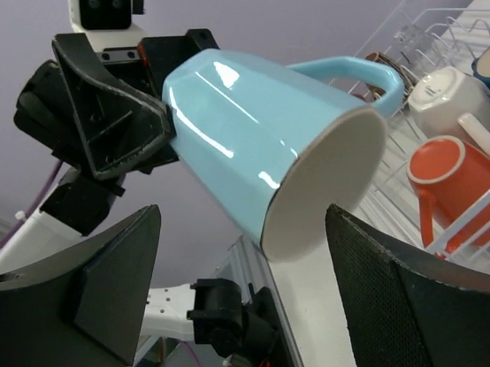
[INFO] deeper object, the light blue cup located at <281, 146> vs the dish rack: The dish rack
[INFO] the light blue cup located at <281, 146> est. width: 4.0 in
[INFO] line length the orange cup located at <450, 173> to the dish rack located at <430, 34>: 18.4 in
